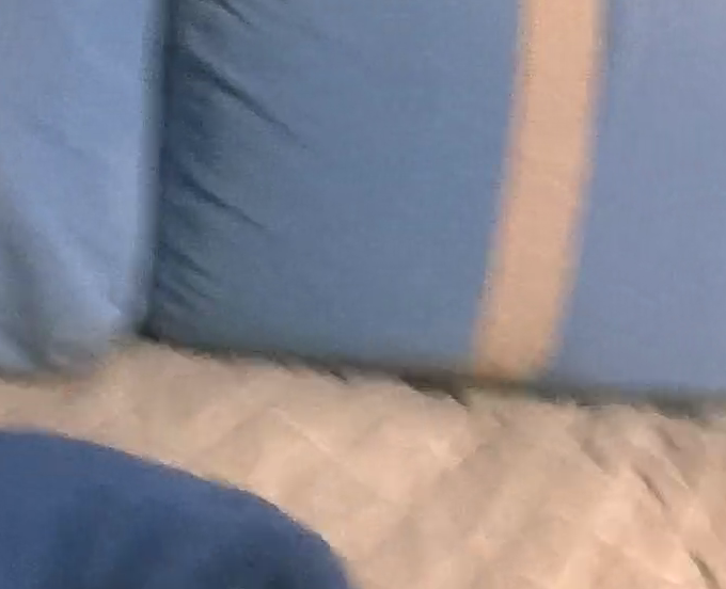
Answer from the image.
The camera sees the spot at pixel (553, 137) at a depth of 15 in.
Of the spot at pixel (721, 270) and the spot at pixel (306, 412), the more distant from the viewpoint is the spot at pixel (721, 270).
Seen from the camera, the spot at pixel (478, 182) lies at a depth of 15 in.
As far as I can tell, the spot at pixel (178, 375) is 14 in from the camera.
Relative to the camera, the spot at pixel (246, 197) sits at a depth of 14 in.
The spot at pixel (160, 186) lies at roughly 14 in from the camera.
The spot at pixel (478, 182) and the spot at pixel (246, 197) sit about 4 in from each other.
